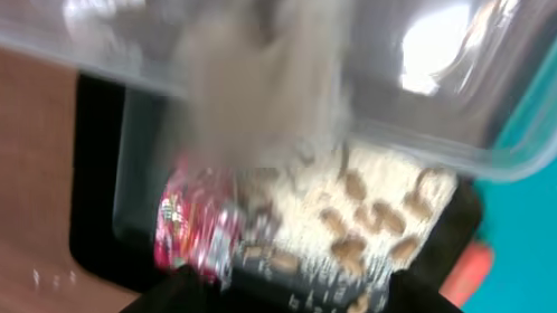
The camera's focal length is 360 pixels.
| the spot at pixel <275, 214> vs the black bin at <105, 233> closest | The spot at pixel <275, 214>. |
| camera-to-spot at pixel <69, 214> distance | 0.32 meters. |
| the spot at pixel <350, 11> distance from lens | 0.22 meters. |
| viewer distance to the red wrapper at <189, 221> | 0.29 meters. |
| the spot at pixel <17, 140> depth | 0.33 meters. |
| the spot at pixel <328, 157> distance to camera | 0.25 meters. |
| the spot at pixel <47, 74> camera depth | 0.29 meters. |
